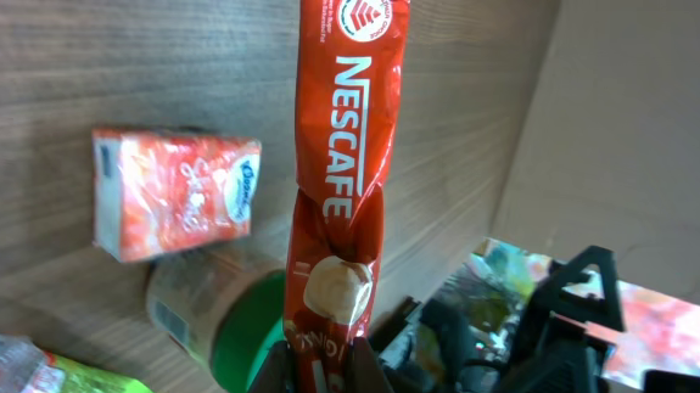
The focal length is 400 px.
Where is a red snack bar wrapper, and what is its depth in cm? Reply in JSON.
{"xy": [353, 29], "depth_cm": 7.9}
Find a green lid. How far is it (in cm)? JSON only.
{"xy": [250, 332], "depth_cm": 16.6}
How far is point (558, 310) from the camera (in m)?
0.307
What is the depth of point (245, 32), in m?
0.200
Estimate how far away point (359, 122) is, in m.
0.083
